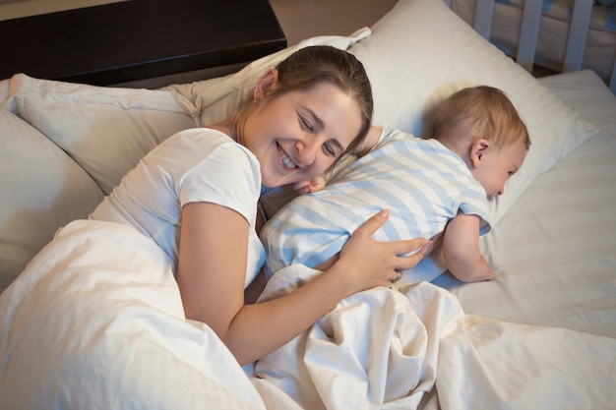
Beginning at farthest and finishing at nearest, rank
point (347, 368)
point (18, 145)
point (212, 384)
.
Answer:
point (18, 145) > point (347, 368) > point (212, 384)

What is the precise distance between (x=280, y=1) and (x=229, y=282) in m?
2.30

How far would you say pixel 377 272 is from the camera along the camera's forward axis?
1148 millimetres

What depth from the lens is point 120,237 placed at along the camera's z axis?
3.33ft

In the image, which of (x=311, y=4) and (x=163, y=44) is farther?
(x=311, y=4)

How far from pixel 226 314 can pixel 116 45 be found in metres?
1.01

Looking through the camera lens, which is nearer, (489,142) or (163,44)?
(489,142)

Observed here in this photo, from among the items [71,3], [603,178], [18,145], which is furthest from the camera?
[71,3]

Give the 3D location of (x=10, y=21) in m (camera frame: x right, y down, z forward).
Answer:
(-0.87, -0.54, 1.83)

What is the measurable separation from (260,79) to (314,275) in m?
0.39

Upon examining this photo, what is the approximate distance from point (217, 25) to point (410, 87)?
0.62 meters

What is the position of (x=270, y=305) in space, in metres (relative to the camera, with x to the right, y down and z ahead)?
(-0.06, 0.17, 1.05)

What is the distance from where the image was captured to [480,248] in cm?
141

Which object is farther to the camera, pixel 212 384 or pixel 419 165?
pixel 419 165

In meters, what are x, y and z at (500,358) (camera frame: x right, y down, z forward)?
(0.34, 0.27, 1.09)

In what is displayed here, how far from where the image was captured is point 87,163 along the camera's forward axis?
4.42 feet

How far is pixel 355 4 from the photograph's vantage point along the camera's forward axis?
118 inches

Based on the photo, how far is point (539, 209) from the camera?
4.87 feet

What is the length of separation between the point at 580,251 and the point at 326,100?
69 centimetres

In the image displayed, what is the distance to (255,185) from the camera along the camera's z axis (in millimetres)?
1061

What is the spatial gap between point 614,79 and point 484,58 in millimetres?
634

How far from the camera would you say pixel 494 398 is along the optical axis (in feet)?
3.33

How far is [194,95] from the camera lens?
1526mm
